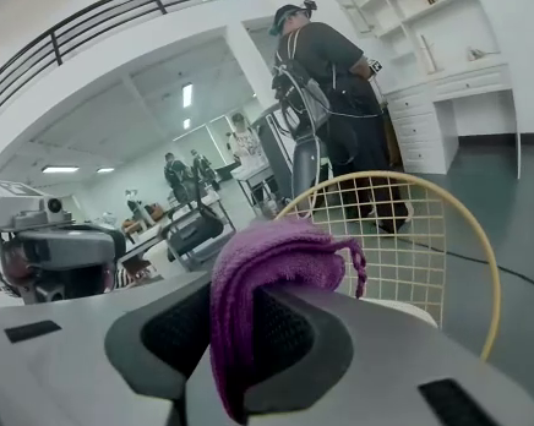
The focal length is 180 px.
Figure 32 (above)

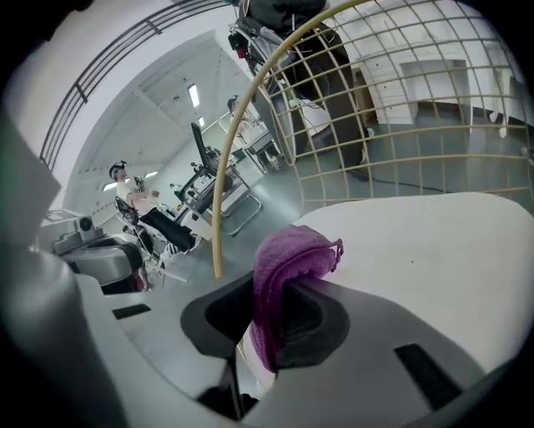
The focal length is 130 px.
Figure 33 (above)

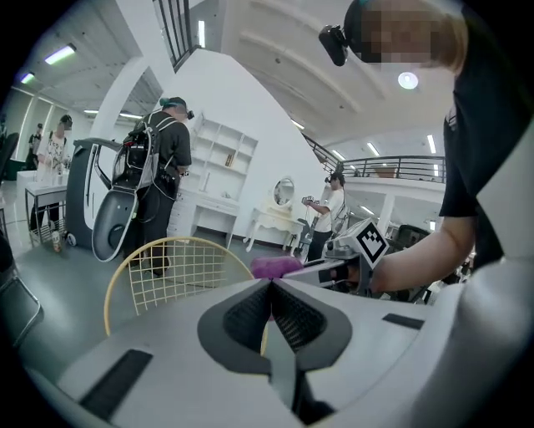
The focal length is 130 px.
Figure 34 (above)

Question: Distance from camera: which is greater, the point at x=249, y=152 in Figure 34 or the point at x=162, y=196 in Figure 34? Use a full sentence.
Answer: Of the point at x=249, y=152 in Figure 34 and the point at x=162, y=196 in Figure 34, the camera is farther from the point at x=249, y=152 in Figure 34.

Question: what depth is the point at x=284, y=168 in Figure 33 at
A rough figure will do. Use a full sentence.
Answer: From the lens, the point at x=284, y=168 in Figure 33 is about 1.7 m away.

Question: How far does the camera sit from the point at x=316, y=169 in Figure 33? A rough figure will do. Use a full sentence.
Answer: The distance from the camera to the point at x=316, y=169 in Figure 33 comes out to 1.2 m.

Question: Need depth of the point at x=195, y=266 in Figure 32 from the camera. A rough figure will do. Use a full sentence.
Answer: The distance from the camera to the point at x=195, y=266 in Figure 32 comes out to 1.9 m.

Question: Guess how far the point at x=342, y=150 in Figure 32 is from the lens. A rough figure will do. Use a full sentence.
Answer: In camera coordinates, the point at x=342, y=150 in Figure 32 has a depth of 0.9 m.

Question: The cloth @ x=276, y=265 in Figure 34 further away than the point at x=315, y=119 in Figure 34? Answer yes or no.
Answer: no

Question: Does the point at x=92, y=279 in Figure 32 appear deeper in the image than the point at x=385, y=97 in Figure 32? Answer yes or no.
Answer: no

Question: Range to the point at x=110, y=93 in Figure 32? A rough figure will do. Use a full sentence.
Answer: The point at x=110, y=93 in Figure 32 has a depth from the camera of 1.8 m.

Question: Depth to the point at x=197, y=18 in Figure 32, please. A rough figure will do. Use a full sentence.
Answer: Looking through the camera, the point at x=197, y=18 in Figure 32 is about 1.4 m away.

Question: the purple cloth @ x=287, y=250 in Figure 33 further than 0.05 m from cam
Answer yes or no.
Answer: yes

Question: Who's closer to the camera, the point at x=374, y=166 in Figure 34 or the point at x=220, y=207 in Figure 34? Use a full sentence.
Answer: Comparing the point at x=374, y=166 in Figure 34 and the point at x=220, y=207 in Figure 34, the smaller distance from the camera belongs to the point at x=220, y=207 in Figure 34.

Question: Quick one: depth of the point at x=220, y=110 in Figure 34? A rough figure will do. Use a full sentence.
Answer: Measured from the camera, the point at x=220, y=110 in Figure 34 is 1.7 m away.

